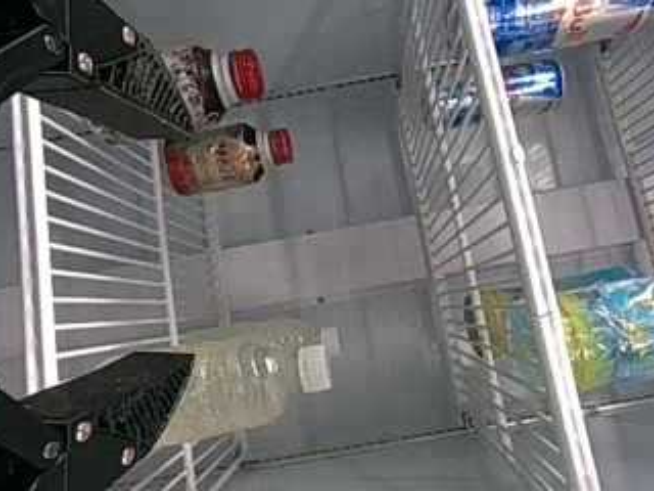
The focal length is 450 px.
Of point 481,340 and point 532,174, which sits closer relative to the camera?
point 481,340

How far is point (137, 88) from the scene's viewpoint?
0.486 feet

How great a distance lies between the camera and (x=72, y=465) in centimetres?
11.4

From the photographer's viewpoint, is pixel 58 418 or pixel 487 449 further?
pixel 487 449

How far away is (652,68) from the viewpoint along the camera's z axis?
0.519 m

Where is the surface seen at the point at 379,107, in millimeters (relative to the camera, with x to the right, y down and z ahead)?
(74, -195, 624)

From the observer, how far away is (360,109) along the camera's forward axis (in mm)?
626

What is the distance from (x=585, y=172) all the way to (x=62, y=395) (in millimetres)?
646

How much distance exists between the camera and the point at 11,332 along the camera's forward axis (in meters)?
0.618

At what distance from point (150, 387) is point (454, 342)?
46.4cm

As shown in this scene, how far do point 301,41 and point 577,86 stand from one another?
399mm

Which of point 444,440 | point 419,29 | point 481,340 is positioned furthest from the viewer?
point 444,440

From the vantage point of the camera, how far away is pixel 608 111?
0.595m

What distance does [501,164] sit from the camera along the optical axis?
0.246m

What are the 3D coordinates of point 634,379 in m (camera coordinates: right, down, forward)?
(0.193, 0.084, 0.267)

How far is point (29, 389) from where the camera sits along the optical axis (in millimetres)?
250

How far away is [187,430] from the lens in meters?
0.283

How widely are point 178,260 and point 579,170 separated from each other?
55.8 centimetres

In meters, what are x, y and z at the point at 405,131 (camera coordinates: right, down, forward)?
(0.107, -0.153, 0.595)

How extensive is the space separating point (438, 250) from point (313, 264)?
16.3cm

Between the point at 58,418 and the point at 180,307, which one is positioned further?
the point at 180,307

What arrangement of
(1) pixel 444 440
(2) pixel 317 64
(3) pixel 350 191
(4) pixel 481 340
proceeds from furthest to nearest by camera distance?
(3) pixel 350 191
(2) pixel 317 64
(1) pixel 444 440
(4) pixel 481 340

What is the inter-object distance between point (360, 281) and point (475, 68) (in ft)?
1.171
